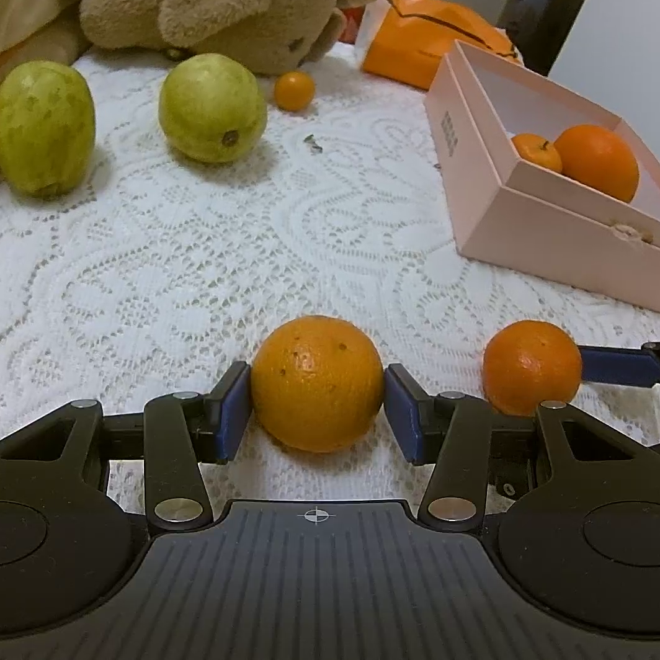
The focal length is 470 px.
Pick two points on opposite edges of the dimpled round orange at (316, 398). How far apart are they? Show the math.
Real span ≈ 4.3 cm
Edges: (316, 315), (316, 454)
Apparent span = 454 - 315 = 139 px
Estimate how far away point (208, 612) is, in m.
0.042
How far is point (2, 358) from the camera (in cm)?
14.3
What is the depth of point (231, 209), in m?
0.231
